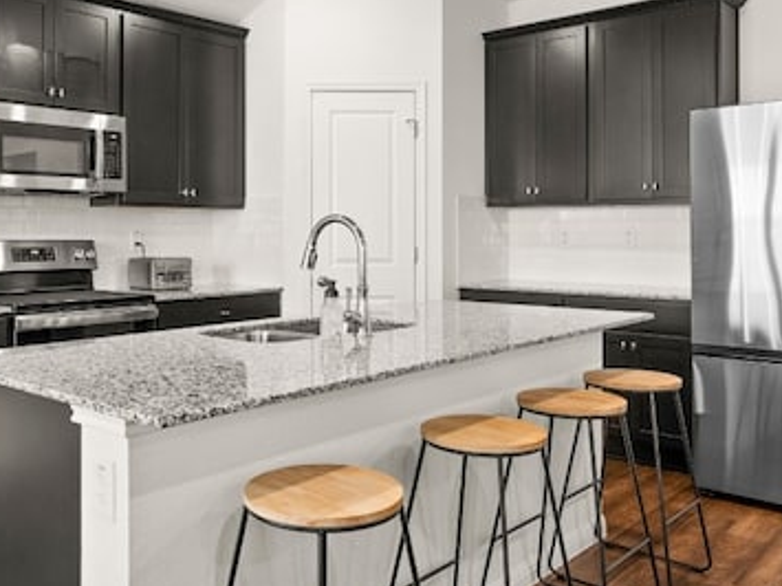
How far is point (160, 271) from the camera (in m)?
4.824
